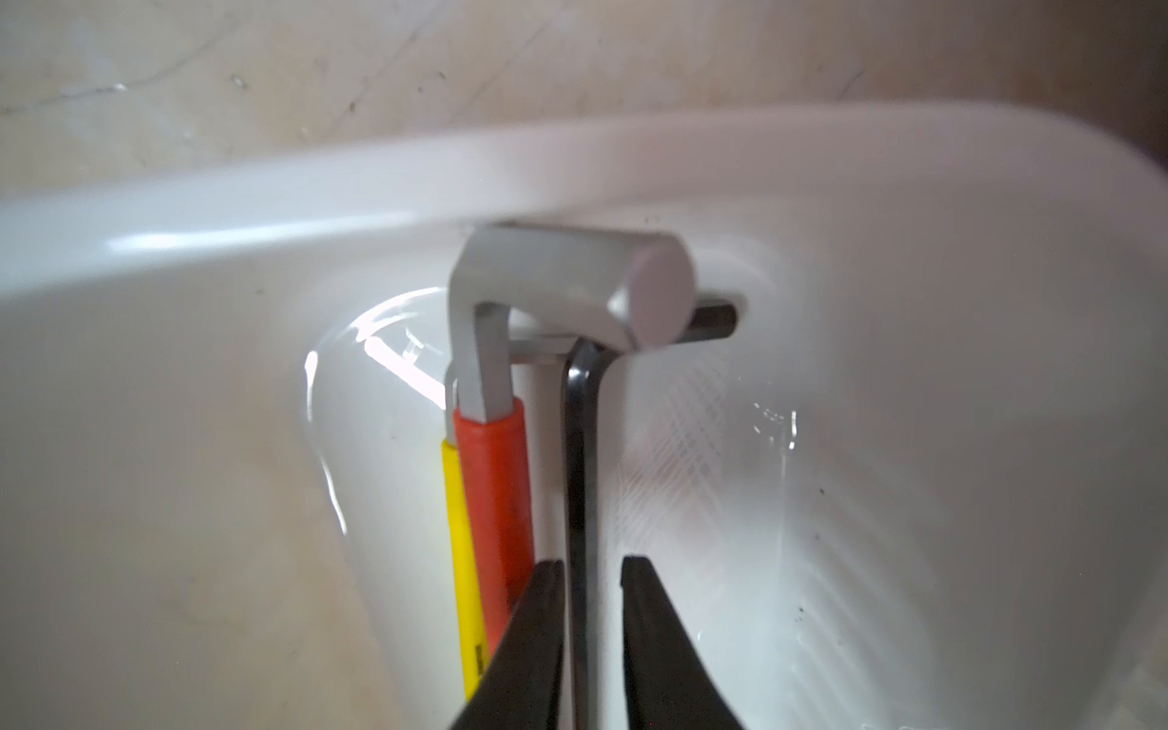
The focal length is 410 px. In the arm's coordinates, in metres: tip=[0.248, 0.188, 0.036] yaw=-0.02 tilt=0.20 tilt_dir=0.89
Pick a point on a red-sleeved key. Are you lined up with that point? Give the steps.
Red-sleeved key: at (496, 479)
Going straight down, the gripper lands at: (577, 541)
Offset right in the picture ≈ -0.018 m
Offset up in the picture ≈ 0.035 m
Picture right, in the arm's axes = (cos(yaw), sin(yaw)) = (cos(-0.02), sin(-0.02)) = (1.000, -0.020)
Picture up, in the arm's axes = (-sin(yaw), cos(yaw)) = (0.020, 1.000)
Move = offset right × picture right + offset up × picture up = -0.018 × (1.000, -0.020) + 0.035 × (0.020, 1.000) = (-0.017, 0.035) m
Target = tip + move = (0.248, 0.188) + (-0.017, 0.035) = (0.231, 0.223) m
Distance to move = √((-0.017)² + 0.035²) = 0.039 m
Lined up (within 0.02 m)? 0.039 ≥ 0.02, so no
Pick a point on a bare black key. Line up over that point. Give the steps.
Bare black key: at (582, 456)
Going straight down, the gripper lands at: (577, 541)
Offset right in the picture ≈ 0.002 m
Offset up in the picture ≈ 0.023 m
Picture right, in the arm's axes = (cos(yaw), sin(yaw)) = (cos(-0.02), sin(-0.02)) = (1.000, -0.020)
Picture up, in the arm's axes = (-sin(yaw), cos(yaw)) = (0.020, 1.000)
Move = offset right × picture right + offset up × picture up = 0.002 × (1.000, -0.020) + 0.023 × (0.020, 1.000) = (0.002, 0.023) m
Target = tip + move = (0.248, 0.188) + (0.002, 0.023) = (0.250, 0.211) m
Distance to move = √(0.002² + 0.023²) = 0.023 m
Lined up before the move (within 0.02 m)? 0.023 ≥ 0.02, so no
